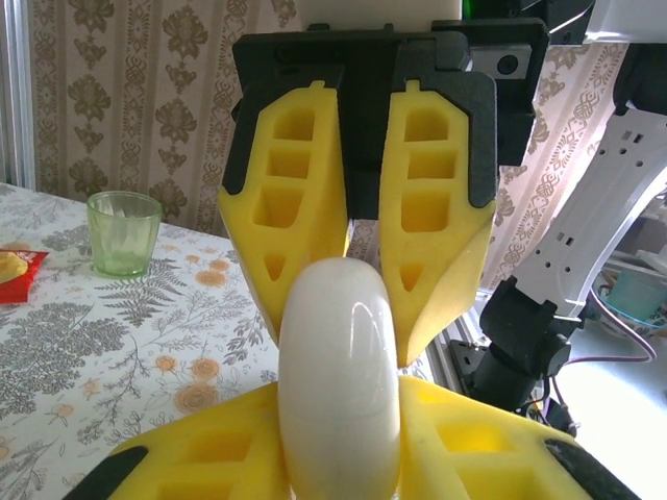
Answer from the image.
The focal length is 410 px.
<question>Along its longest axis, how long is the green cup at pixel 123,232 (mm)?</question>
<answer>Approx. 114 millimeters</answer>
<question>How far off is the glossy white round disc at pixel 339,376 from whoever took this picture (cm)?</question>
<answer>Approx. 6.1 centimeters</answer>
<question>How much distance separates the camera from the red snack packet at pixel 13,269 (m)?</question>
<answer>Approx. 0.439 meters</answer>
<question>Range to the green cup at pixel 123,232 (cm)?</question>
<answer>Approx. 47.2 centimeters</answer>
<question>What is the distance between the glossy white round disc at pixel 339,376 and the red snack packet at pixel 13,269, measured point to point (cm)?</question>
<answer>Approx. 51.8 centimeters</answer>
